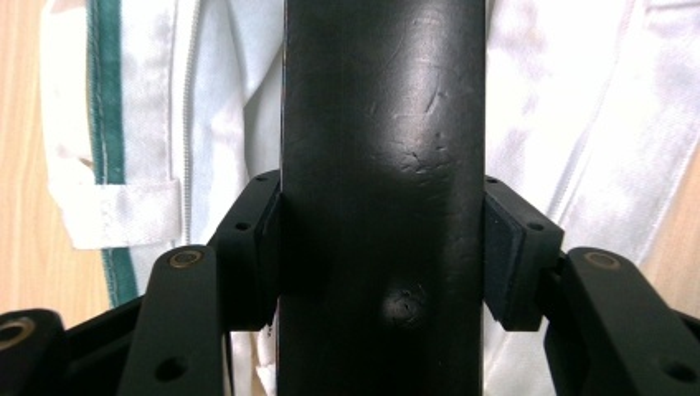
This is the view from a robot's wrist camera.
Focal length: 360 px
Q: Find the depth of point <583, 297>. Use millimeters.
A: Roughly 62 mm.
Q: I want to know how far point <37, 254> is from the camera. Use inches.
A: Roughly 10.9 in.
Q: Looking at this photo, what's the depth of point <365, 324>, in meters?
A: Roughly 0.086 m.
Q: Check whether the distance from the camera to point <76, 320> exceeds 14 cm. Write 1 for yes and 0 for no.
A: 1
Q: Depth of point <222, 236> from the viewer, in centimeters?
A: Roughly 7.3 cm.
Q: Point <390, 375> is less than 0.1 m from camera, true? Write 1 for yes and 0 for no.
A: 1
